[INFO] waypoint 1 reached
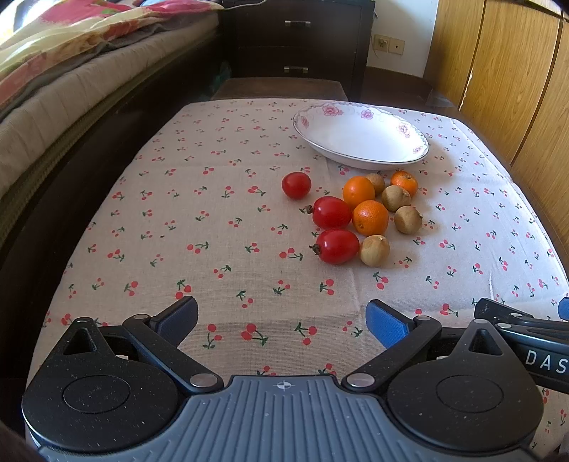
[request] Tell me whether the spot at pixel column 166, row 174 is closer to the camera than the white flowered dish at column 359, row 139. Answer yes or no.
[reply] Yes
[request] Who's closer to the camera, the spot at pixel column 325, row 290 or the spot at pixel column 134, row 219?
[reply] spot at pixel column 325, row 290
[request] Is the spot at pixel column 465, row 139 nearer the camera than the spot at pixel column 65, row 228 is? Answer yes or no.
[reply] No
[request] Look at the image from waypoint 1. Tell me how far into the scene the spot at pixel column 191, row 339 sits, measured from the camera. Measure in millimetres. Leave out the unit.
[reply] 171
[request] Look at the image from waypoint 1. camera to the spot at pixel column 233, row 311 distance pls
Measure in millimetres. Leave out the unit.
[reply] 188
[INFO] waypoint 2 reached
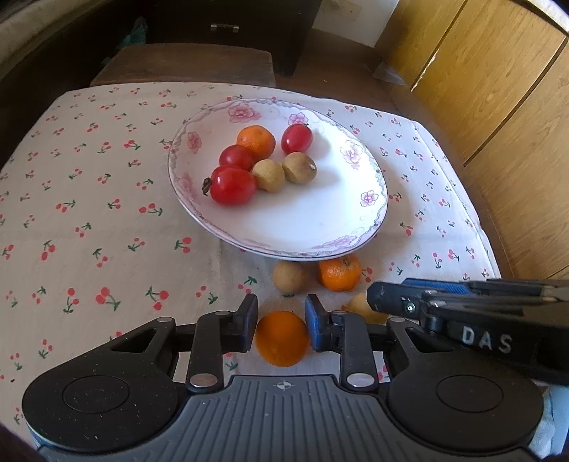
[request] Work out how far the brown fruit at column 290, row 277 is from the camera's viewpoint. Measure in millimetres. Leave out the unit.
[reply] 171
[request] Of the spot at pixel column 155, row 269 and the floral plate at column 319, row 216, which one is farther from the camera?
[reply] floral plate at column 319, row 216
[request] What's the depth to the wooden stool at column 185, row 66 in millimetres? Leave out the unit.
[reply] 309
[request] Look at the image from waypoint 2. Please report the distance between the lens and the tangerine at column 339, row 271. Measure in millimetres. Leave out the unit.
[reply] 180
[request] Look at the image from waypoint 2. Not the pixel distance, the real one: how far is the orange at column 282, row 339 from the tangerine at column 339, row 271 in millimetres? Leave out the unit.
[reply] 69
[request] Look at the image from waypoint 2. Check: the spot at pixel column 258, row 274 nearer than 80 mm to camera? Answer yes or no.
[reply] No
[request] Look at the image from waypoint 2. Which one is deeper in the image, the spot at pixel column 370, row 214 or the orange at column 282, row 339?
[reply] spot at pixel column 370, row 214
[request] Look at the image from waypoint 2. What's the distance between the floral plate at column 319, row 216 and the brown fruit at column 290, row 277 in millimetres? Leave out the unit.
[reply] 70
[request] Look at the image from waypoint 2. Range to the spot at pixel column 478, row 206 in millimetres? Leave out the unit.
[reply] 618
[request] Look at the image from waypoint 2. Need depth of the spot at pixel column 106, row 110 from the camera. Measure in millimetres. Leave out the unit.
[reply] 232
